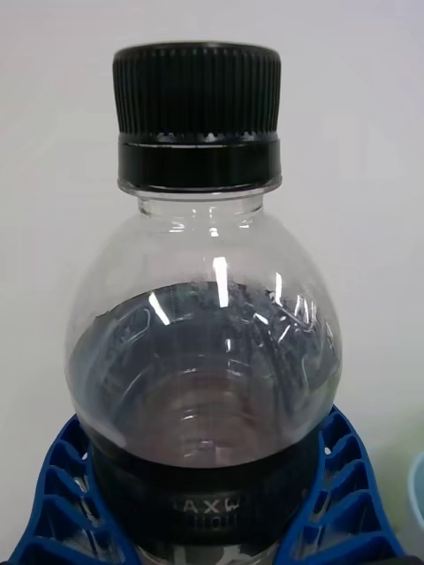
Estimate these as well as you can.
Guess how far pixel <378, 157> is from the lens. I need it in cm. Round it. 28
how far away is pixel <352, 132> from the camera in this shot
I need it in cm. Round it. 27
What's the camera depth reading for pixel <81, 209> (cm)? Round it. 26
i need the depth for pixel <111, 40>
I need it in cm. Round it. 24
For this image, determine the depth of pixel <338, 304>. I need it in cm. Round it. 31
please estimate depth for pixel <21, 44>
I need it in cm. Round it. 24
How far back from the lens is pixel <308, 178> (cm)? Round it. 28
